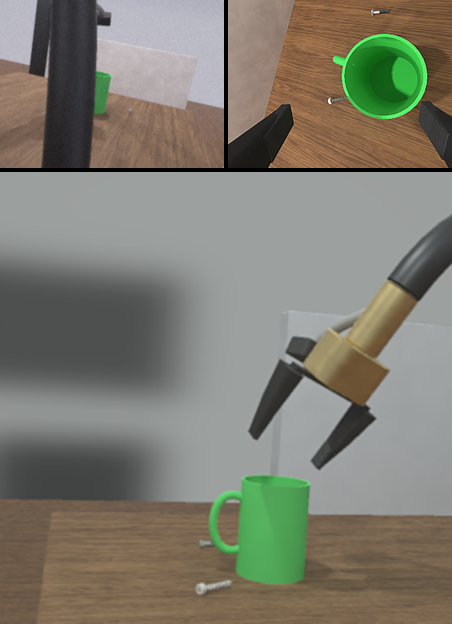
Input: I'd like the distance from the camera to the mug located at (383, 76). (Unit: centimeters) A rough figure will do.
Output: 24 cm
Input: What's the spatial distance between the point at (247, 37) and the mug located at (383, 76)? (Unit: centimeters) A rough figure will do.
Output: 52 cm
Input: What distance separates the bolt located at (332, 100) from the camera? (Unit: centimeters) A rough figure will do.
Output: 28 cm
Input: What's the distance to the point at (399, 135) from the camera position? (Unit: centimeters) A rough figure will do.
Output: 23 cm
